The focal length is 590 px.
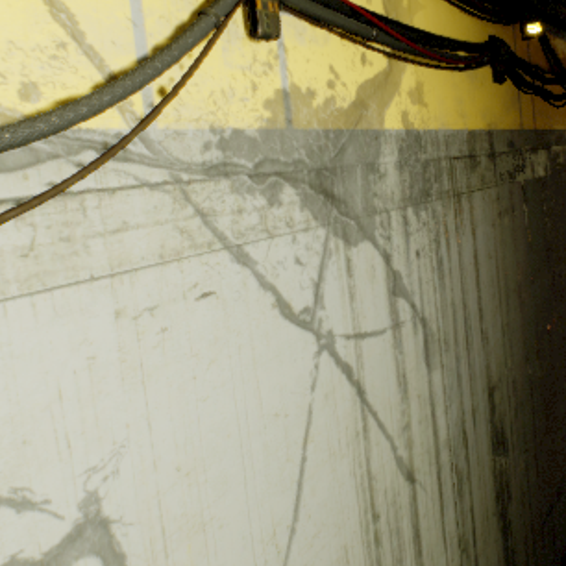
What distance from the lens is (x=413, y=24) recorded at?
11.8ft

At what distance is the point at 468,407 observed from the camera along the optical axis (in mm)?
4321

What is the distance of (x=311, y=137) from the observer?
2.85 metres

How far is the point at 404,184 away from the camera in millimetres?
3546

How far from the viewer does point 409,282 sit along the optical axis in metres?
3.62

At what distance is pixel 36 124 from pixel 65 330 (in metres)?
0.63

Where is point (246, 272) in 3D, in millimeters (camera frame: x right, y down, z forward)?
(-133, -53, 2563)

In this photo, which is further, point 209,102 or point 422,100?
point 422,100

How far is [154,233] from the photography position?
2213 mm

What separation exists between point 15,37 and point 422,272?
263 centimetres

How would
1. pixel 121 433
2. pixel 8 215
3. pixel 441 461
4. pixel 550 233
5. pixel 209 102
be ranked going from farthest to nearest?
pixel 550 233 > pixel 441 461 > pixel 209 102 > pixel 121 433 > pixel 8 215

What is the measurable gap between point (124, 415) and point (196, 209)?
755mm

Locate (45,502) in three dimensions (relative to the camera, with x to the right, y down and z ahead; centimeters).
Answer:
(-66, 62, 199)

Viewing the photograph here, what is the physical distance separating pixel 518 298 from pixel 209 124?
3791mm

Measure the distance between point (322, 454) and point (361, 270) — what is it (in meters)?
0.93

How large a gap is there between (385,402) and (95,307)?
1900 mm

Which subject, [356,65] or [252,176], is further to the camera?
[356,65]

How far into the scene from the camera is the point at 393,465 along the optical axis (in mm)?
3505

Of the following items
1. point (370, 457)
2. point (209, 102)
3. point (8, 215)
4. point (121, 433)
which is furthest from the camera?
point (370, 457)

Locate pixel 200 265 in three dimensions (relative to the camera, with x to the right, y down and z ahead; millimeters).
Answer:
(-296, -79, 2377)

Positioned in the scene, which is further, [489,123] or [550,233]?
[550,233]

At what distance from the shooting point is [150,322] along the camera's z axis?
7.29 feet

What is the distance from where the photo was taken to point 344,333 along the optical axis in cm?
311
